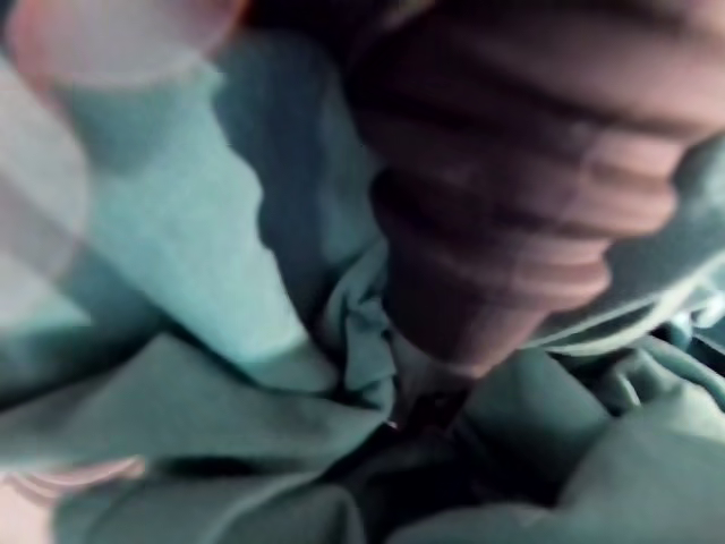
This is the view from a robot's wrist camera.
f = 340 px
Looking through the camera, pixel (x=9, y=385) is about 6 cm away.
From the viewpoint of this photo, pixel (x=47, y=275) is 6 cm away.
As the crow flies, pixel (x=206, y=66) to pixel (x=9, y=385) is 7 cm.
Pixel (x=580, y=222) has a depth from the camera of 6 cm.
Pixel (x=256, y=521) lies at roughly 7 cm from the camera.
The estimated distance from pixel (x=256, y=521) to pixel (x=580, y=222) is 9 cm.
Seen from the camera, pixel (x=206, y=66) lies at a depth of 6 cm.
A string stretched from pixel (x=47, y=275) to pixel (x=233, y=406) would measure 4 cm.
